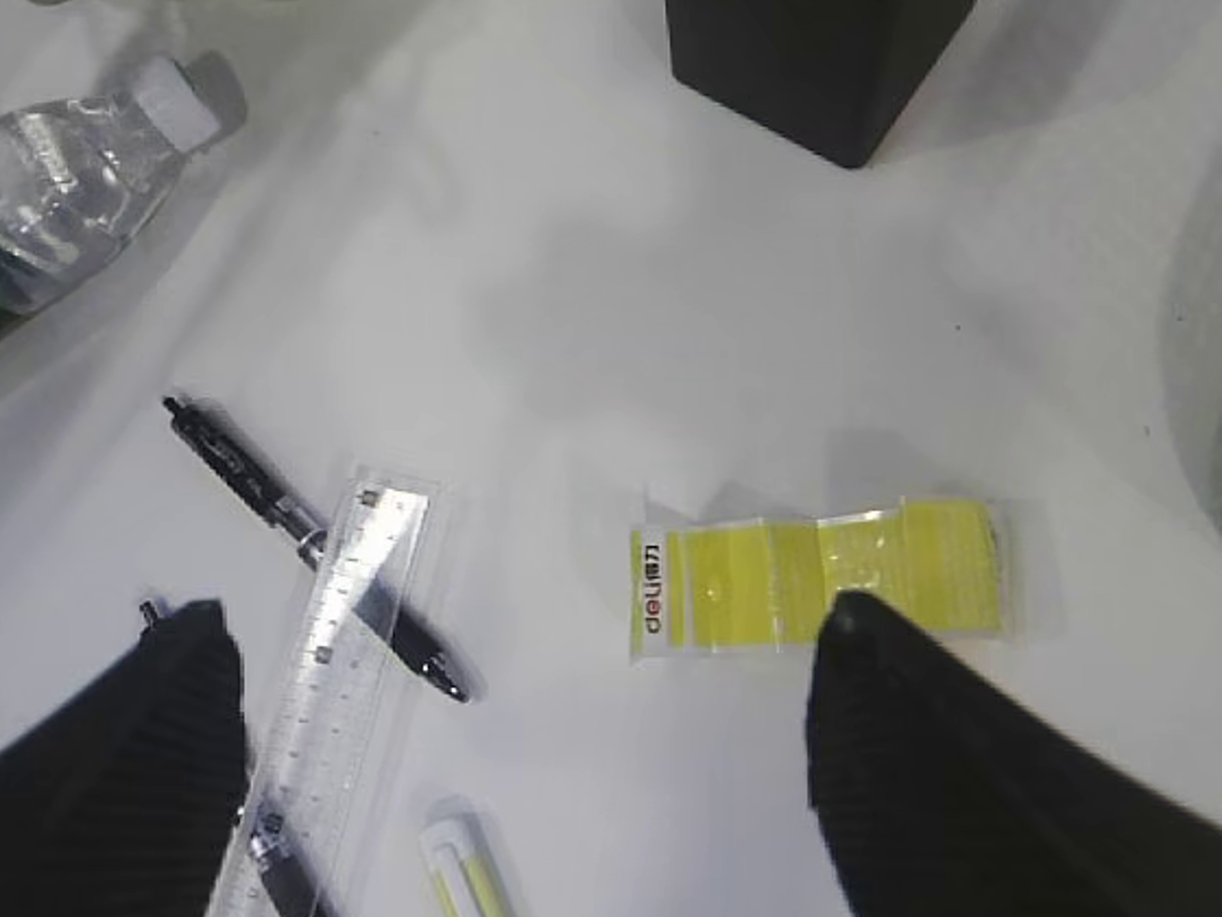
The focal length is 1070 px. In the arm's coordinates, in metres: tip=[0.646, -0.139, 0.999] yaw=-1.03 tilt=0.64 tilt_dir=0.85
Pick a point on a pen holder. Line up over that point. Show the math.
Pen holder: at (819, 18)
Spot straight below the gripper: (653, 604)
Offset right in the picture: about 0.052 m
Offset up in the picture: about 0.152 m
Picture right, in the arm's axes = (cos(yaw), sin(yaw)) = (cos(-1.03), sin(-1.03)) = (0.515, -0.857)
Picture up, in the arm's axes = (-sin(yaw), cos(yaw)) = (0.857, 0.515)
Move = offset right * picture right + offset up * picture up = 0.052 * (0.515, -0.857) + 0.152 * (0.857, 0.515) = (0.157, 0.034) m
New position = tip + move = (0.646, -0.139) + (0.157, 0.034) = (0.803, -0.105) m
Distance to move = sqrt(0.157^2 + 0.034^2) = 0.161 m
Lined up to begin with (within 0.02 m)? 0.161 >= 0.02, so no
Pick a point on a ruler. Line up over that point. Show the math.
Ruler: at (317, 684)
Spot straight below the gripper: (653, 604)
Offset right in the picture: about -0.108 m
Offset up in the picture: about -0.024 m
Picture right, in the arm's axes = (cos(yaw), sin(yaw)) = (cos(-1.03), sin(-1.03)) = (0.515, -0.857)
Picture up, in the arm's axes = (-sin(yaw), cos(yaw)) = (0.857, 0.515)
Move = offset right * picture right + offset up * picture up = -0.108 * (0.515, -0.857) + (-0.024) * (0.857, 0.515) = (-0.076, 0.080) m
New position = tip + move = (0.646, -0.139) + (-0.076, 0.080) = (0.570, -0.059) m
Distance to move = sqrt((-0.076)^2 + 0.080^2) = 0.110 m
Lined up to begin with (within 0.02 m)? 0.110 >= 0.02, so no
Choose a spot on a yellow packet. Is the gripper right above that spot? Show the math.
Yellow packet: at (819, 581)
Spot straight below the gripper: (653, 604)
Offset right in the picture: about 0.048 m
Offset up in the picture: about 0.006 m
Picture right, in the arm's axes = (cos(yaw), sin(yaw)) = (cos(-1.03), sin(-1.03)) = (0.515, -0.857)
Picture up, in the arm's axes = (-sin(yaw), cos(yaw)) = (0.857, 0.515)
Move = offset right * picture right + offset up * picture up = 0.048 * (0.515, -0.857) + 0.006 * (0.857, 0.515) = (0.030, -0.038) m
New position = tip + move = (0.646, -0.139) + (0.030, -0.038) = (0.676, -0.177) m
Distance to move = sqrt(0.030^2 + (-0.038)^2) = 0.048 m
Lined up (within 0.02 m)? 0.048 >= 0.02, so no
